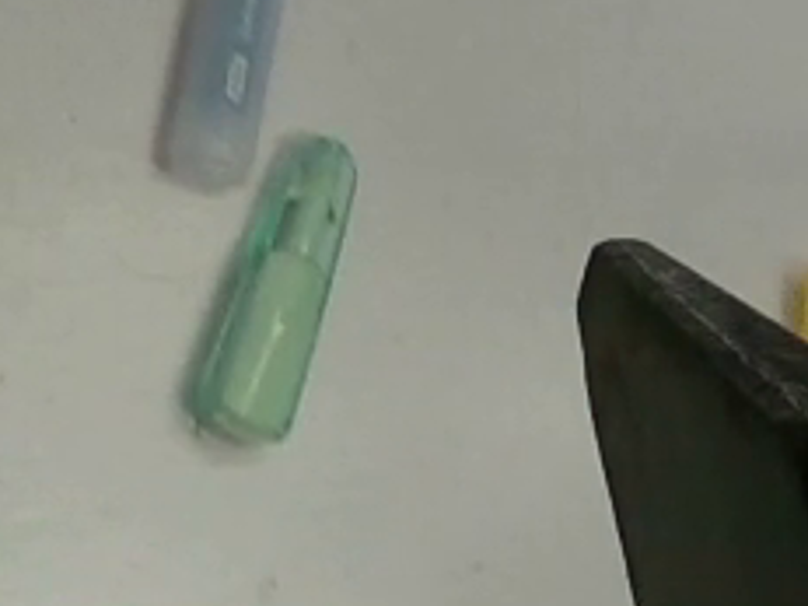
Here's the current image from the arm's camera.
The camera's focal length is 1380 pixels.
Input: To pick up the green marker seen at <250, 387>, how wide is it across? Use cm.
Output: about 2.4 centimetres
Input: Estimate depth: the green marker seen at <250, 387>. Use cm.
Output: about 35.1 centimetres
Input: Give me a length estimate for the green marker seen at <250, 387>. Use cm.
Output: about 8.5 centimetres
